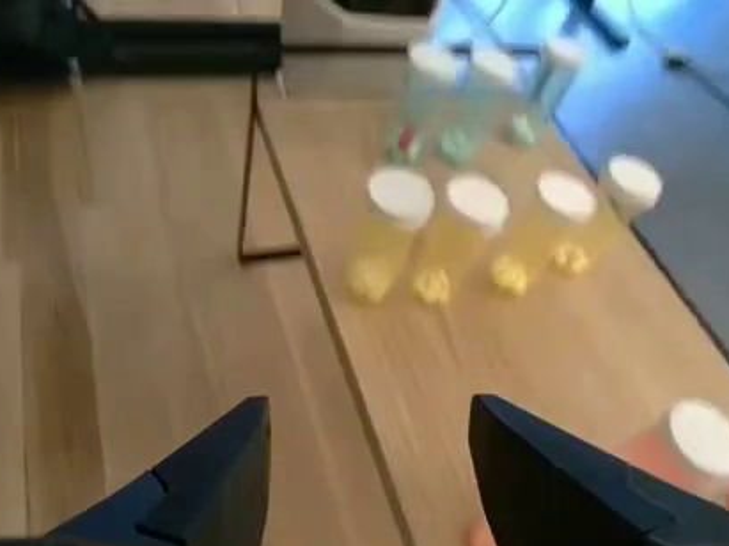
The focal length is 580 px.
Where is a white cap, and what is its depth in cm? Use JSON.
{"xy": [403, 197], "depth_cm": 22.4}
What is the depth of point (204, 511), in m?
0.064
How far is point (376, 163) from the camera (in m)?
0.329
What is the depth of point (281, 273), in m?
0.457
